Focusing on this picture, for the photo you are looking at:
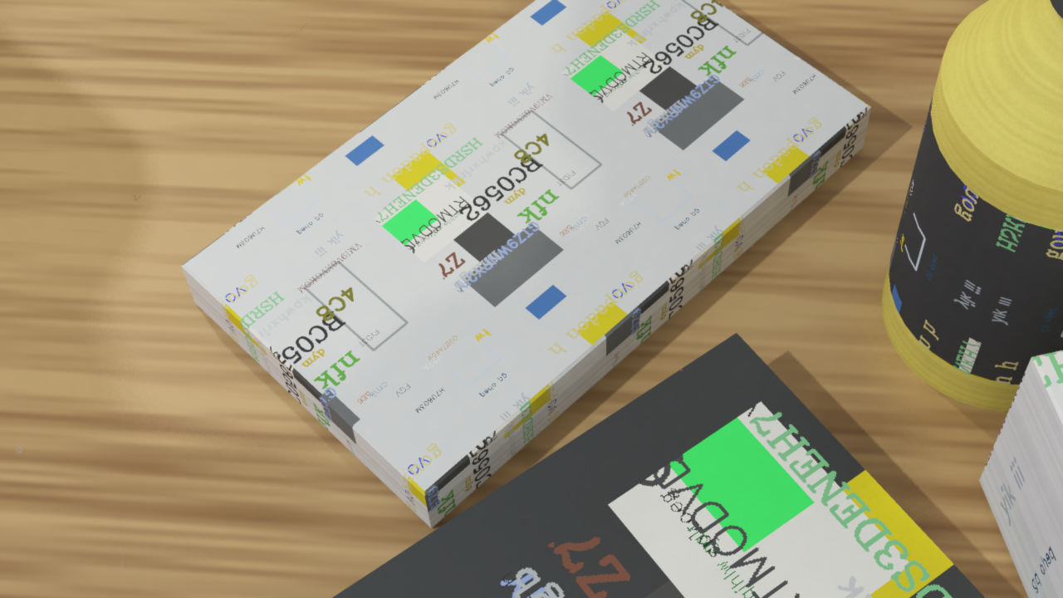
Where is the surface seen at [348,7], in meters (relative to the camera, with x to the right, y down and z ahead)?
(-0.061, -0.098, 0.552)

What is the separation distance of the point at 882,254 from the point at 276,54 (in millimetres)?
207

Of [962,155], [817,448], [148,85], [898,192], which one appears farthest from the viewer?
[148,85]

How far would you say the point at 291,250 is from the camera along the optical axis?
0.472 m

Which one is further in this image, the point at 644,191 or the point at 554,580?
the point at 644,191

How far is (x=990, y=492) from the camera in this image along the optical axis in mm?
440

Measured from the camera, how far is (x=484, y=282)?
46.3 cm

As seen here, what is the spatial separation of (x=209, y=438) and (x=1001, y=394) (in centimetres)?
22.1

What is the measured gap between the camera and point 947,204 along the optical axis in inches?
16.03

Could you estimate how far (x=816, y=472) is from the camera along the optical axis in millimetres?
427

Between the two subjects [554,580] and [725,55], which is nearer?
[554,580]

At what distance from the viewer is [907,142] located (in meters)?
0.512

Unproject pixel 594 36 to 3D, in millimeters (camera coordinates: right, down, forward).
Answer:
(20, -82, 512)

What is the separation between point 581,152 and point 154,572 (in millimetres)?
171

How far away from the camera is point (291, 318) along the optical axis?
459 mm

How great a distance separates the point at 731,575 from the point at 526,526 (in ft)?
0.175

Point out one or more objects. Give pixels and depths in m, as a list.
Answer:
- box (521,228): 0.473 m

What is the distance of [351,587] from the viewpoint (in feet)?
1.357
